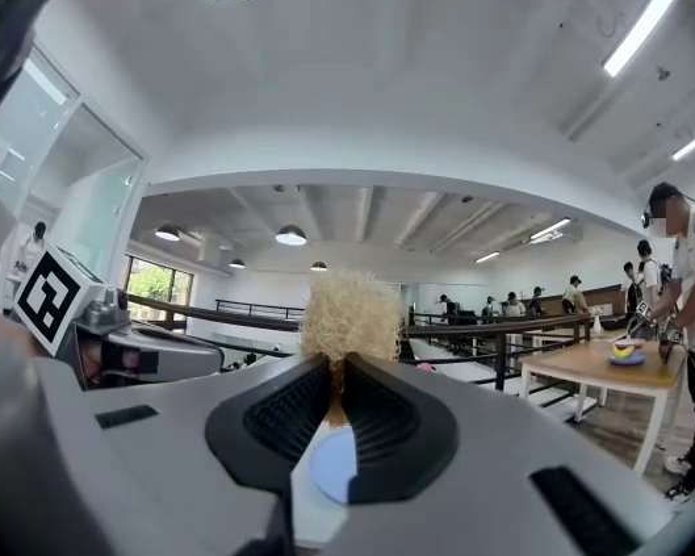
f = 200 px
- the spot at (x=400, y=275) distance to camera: 21.2 ft
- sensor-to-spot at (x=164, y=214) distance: 14.3 ft
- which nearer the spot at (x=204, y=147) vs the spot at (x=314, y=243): the spot at (x=204, y=147)
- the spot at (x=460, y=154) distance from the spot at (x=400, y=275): 17.0 ft
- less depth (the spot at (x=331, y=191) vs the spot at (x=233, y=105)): the spot at (x=233, y=105)
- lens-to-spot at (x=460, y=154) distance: 4.7 ft
